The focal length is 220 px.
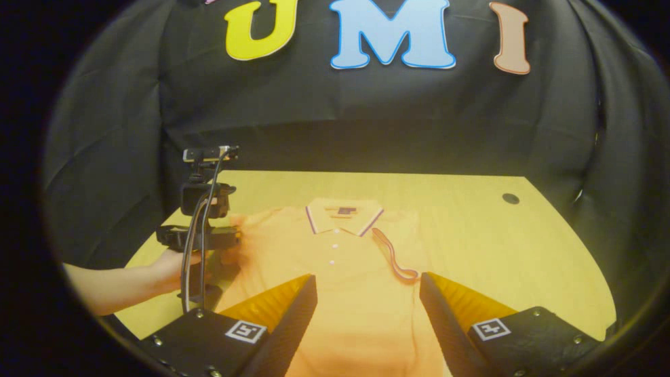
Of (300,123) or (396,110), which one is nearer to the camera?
(396,110)

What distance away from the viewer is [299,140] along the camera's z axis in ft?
2.228

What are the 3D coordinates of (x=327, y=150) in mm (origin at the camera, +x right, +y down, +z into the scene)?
(-26, -134, 678)

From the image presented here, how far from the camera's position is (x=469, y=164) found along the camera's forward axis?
1.951 ft

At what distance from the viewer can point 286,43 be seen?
52.3cm

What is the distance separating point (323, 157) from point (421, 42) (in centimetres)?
50.7

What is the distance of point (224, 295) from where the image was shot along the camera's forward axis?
0.979 ft

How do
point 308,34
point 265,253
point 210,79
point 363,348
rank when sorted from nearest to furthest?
point 363,348
point 265,253
point 308,34
point 210,79

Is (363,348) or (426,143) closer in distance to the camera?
(363,348)

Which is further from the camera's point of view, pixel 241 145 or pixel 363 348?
pixel 241 145

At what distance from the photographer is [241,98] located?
2.101 ft

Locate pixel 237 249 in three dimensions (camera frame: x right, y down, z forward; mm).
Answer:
(-209, 142, 407)

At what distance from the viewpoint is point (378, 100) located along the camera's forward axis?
56.2 cm

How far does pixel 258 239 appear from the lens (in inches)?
17.08

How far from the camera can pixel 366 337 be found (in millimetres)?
233

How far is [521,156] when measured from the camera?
52.4 cm

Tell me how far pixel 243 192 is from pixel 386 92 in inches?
21.14

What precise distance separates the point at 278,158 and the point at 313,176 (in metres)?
0.154

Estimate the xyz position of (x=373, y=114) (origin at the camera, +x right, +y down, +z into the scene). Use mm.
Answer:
(106, -244, 588)

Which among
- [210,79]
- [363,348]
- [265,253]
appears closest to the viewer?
[363,348]

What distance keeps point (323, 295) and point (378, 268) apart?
0.110 metres

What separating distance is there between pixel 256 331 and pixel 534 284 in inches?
17.15

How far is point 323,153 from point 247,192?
0.276m
